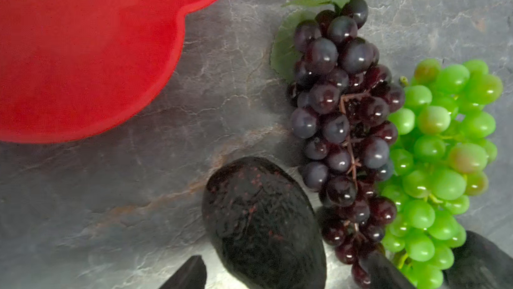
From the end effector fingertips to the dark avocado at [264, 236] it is 16 mm.
